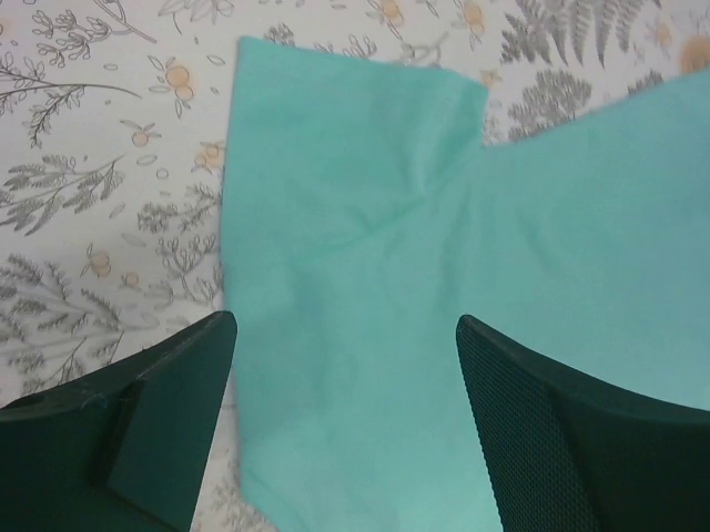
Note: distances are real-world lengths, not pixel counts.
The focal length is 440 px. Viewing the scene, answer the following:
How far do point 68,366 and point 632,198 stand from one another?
15.75 inches

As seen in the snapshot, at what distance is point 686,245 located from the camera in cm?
34.0

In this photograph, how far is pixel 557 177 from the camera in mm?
310

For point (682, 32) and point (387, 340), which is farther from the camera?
point (682, 32)

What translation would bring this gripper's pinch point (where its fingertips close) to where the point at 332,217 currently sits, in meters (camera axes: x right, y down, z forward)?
(-0.008, -0.051, 0.126)

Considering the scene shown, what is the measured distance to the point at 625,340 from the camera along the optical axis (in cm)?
33.4

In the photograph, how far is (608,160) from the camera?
12.53 inches

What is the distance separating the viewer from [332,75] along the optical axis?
26.9 centimetres

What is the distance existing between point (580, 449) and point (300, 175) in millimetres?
228

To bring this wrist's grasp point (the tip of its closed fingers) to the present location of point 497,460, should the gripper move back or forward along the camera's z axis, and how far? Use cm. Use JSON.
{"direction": "back", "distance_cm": 4.2}

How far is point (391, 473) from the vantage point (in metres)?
0.30

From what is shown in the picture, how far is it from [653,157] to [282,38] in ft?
0.94

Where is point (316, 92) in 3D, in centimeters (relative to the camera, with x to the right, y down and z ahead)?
(-1.8, -10.9, 26.7)

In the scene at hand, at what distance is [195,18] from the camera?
0.818 ft

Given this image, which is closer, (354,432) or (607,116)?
(354,432)

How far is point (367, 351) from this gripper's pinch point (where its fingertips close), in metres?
0.14

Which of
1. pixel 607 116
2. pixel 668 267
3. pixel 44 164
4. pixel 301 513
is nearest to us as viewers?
pixel 44 164

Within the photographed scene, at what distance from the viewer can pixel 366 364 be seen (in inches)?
11.34

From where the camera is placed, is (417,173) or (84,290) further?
(417,173)

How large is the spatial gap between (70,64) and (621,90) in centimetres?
36.4

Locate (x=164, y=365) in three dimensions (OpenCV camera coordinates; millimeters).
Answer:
(-40, 21, 95)

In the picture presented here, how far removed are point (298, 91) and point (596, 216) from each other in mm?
232

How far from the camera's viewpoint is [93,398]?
0.07m

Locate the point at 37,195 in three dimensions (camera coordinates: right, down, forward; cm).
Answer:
(-17.1, -4.1, 23.8)

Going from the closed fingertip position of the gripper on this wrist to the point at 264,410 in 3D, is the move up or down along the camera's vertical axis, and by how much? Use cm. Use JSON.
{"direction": "down", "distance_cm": 7.1}

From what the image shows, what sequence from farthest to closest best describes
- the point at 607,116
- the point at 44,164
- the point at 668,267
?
the point at 668,267 → the point at 607,116 → the point at 44,164
